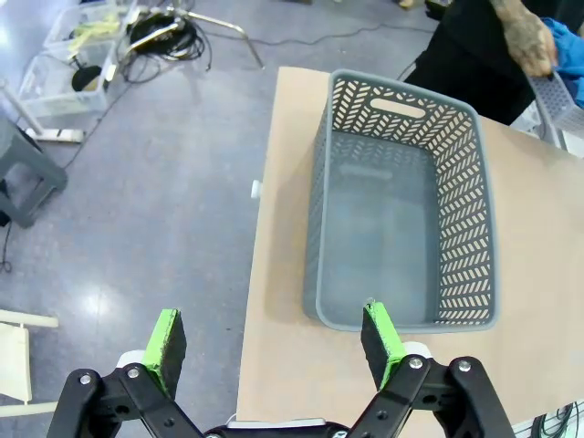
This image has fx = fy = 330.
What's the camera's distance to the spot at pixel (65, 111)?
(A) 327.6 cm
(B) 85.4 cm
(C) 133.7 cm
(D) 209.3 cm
(C) 133.7 cm
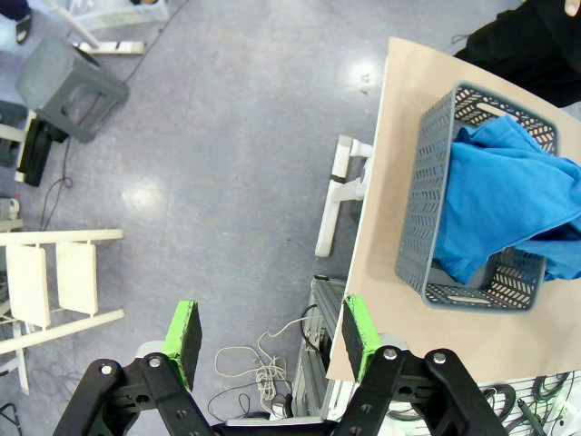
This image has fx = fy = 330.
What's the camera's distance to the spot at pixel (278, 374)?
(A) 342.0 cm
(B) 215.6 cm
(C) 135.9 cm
(C) 135.9 cm
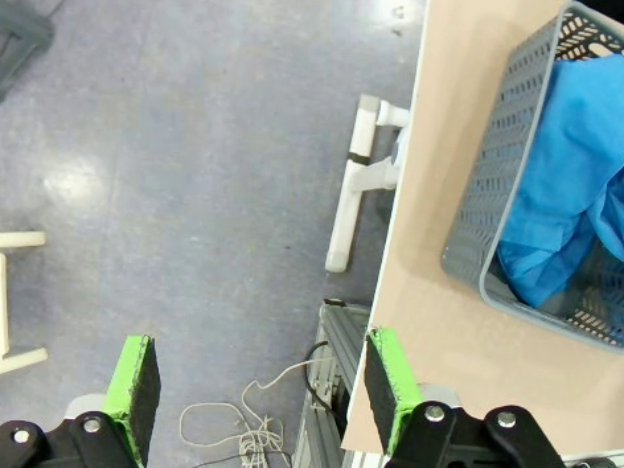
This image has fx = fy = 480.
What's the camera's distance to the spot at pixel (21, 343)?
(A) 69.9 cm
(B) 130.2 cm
(B) 130.2 cm
